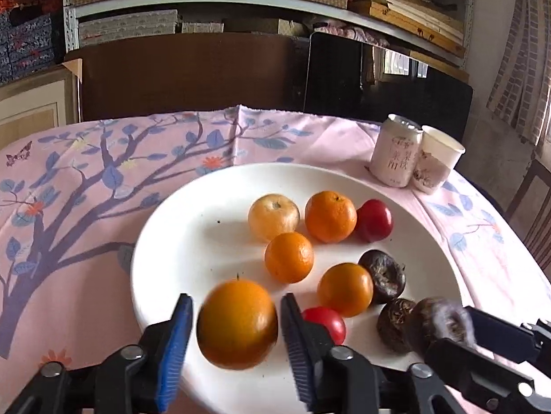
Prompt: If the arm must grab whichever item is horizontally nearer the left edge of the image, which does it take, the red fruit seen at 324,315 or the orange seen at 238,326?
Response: the orange

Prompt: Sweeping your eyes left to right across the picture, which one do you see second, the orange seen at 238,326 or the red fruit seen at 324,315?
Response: the red fruit

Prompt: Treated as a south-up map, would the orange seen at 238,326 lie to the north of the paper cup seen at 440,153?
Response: yes

